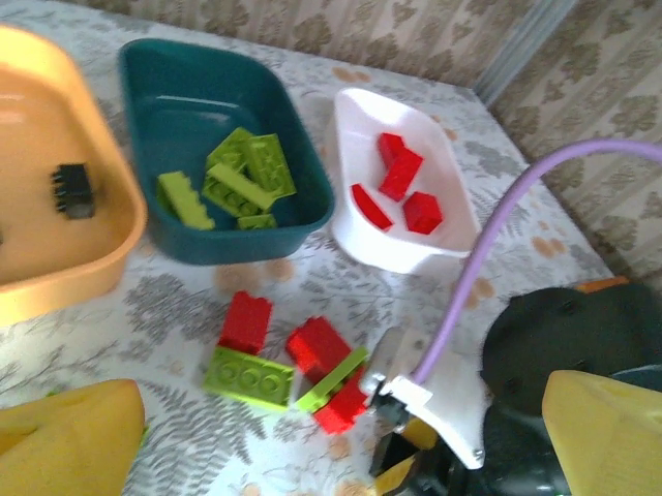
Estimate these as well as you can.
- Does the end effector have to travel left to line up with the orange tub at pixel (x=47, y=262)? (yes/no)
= yes
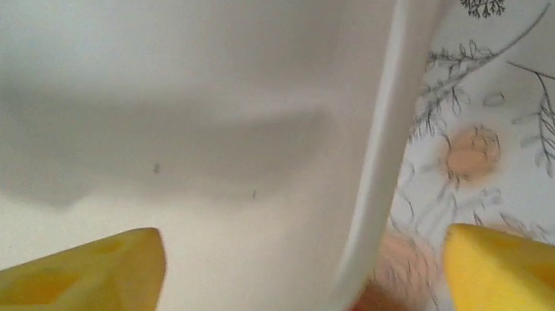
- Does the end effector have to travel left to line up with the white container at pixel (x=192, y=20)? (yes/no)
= yes
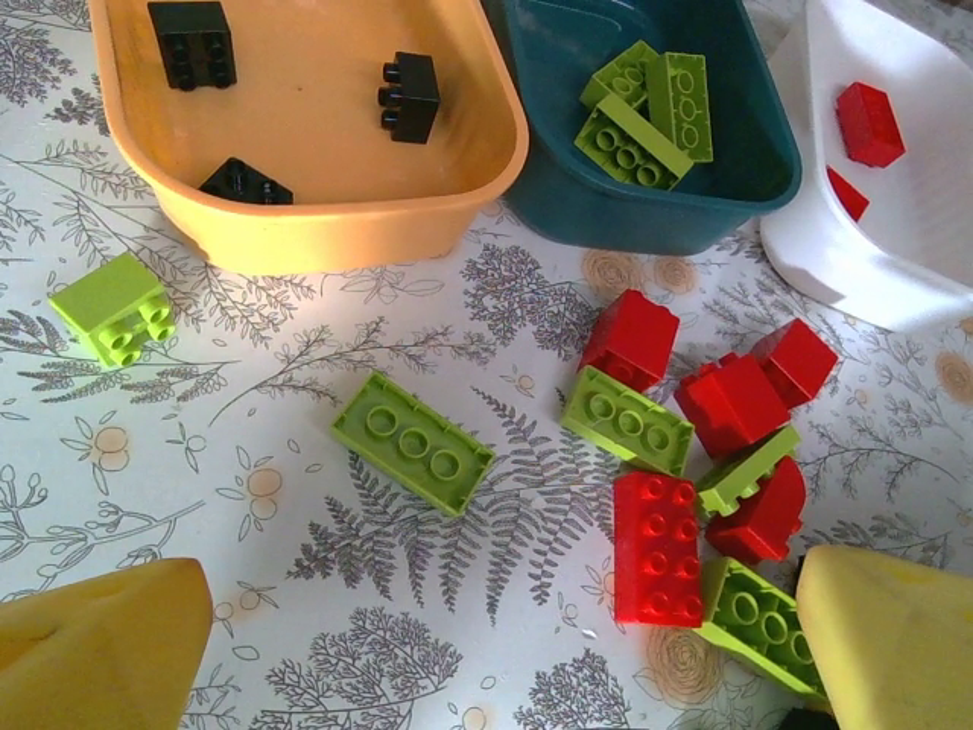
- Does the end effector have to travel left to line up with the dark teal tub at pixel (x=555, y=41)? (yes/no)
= no
